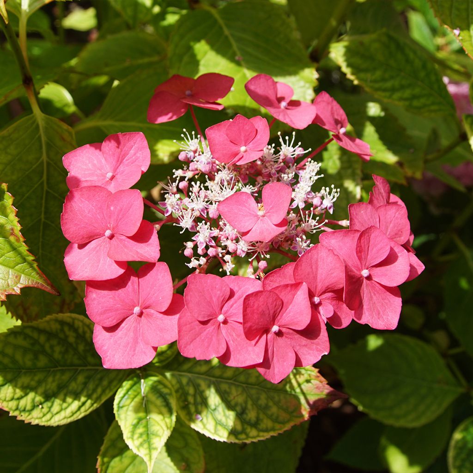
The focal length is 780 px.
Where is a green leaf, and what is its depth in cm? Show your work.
Position in the image: (244, 399)
Opposite edges: (176, 395), (338, 397)
Span in the image = sqrt((338 - 176)**2 + (397 - 395)**2) = 162 px
Real span ~ 6.9 cm
Depth = focal length * real span / span in the image = 780 * 6.9 / 162 = 33.2 cm
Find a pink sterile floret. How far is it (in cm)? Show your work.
Position in the image: (133, 315)
Opposite edges: (105, 366), (162, 262)
Span in the image = sqrt((162 - 105)**2 + (366 - 262)**2) = 119 px
Real span ~ 4.4 cm
Depth = focal length * real span / span in the image = 780 * 4.4 / 119 = 28.8 cm
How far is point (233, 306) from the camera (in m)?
0.283
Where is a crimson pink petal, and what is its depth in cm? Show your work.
Position in the image: (122, 346)
Opposite edges: (93, 334), (153, 358)
Span in the image = sqrt((153 - 93)**2 + (358 - 334)**2) = 65 px
Real span ~ 2.4 cm
Depth = focal length * real span / span in the image = 780 * 2.4 / 65 = 28.8 cm
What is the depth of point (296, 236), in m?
0.303
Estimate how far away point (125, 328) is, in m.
0.291
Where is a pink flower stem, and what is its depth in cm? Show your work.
Position in the image: (197, 124)
Opposite edges: (190, 105), (204, 144)
Span in the image = sqrt((204 - 190)**2 + (144 - 105)**2) = 41 px
Real span ~ 1.8 cm
Depth = focal length * real span / span in the image = 780 * 1.8 / 41 = 34.2 cm
